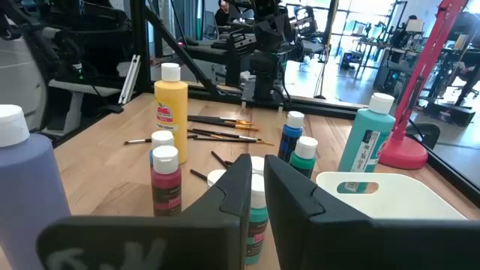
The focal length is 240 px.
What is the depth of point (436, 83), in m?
3.78
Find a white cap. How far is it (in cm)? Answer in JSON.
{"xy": [13, 128], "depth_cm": 16.8}
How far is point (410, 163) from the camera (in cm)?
47.7
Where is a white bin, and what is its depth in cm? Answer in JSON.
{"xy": [403, 199], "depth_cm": 31.0}
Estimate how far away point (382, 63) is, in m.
4.60
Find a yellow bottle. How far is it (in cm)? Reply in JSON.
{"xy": [170, 87], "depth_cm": 35.1}
